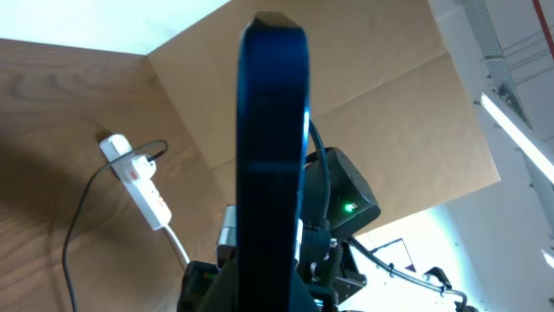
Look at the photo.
As the crow flies, the surface at column 207, row 5 to the surface at column 407, row 310 is 83.4 centimeters.
In camera coordinates, the surface at column 373, row 97 has a depth of 93.8 centimeters.
Between the surface at column 128, row 197 and the surface at column 351, row 96, the nearer to the camera turns out to be the surface at column 128, row 197.
